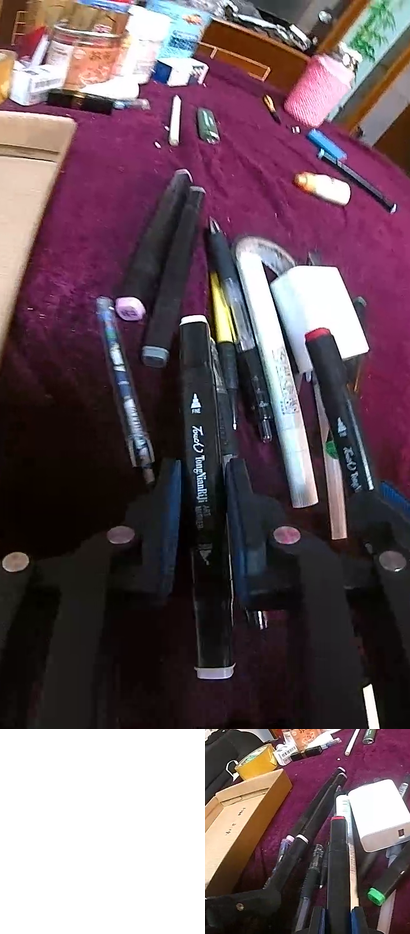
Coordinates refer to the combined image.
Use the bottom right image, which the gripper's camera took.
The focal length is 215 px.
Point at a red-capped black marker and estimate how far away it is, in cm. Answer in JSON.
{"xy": [338, 895], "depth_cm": 12.5}
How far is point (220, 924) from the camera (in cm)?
9.8
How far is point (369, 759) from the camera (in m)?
0.32
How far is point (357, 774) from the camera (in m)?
0.30
